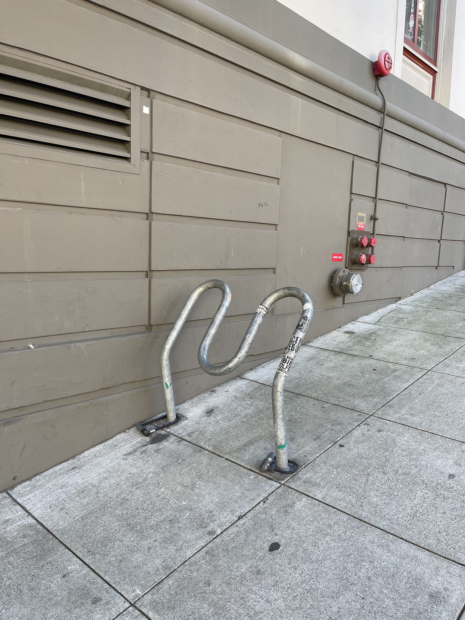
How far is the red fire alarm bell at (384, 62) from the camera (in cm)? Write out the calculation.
Opposite edges: (385, 50), (380, 77)
Physical span ≈ 33.3 cm
Span in pixels = √((385 − 380)² + (77 − 50)²) = 27 px
Focal length ≈ 440 px
Depth = focal length × physical span / span in pixels = 440 × 33.3 / 27 = 542.7 cm
